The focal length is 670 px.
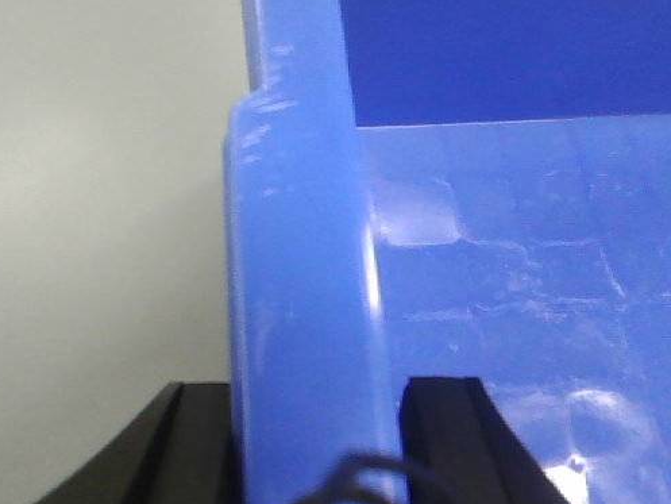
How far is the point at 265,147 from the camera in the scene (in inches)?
3.56

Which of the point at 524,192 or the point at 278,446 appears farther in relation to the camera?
the point at 524,192

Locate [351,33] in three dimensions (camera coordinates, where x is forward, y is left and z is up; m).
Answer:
(0.240, -0.006, 0.079)

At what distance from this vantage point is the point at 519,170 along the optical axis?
31.0cm

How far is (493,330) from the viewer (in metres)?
0.279

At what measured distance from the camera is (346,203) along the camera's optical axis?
8.9cm

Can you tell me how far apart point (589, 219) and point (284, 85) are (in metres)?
0.244

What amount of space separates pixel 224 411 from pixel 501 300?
209mm

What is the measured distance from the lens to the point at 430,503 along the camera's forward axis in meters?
0.082

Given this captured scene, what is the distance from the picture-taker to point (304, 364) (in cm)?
8.3

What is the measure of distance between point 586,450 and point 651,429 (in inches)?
1.19

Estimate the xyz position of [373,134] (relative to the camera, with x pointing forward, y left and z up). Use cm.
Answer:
(30.5, -1.7, 5.4)

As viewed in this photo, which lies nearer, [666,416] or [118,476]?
[118,476]

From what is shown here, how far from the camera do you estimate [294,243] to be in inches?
3.42

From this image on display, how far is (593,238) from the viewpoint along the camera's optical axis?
0.304 metres

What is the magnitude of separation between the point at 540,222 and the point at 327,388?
241 millimetres

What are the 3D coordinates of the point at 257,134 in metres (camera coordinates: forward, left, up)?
(0.092, 0.011, 0.016)

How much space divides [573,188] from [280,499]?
0.865 ft

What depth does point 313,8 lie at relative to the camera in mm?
102

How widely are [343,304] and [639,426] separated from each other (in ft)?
0.767

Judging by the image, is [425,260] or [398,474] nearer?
[398,474]
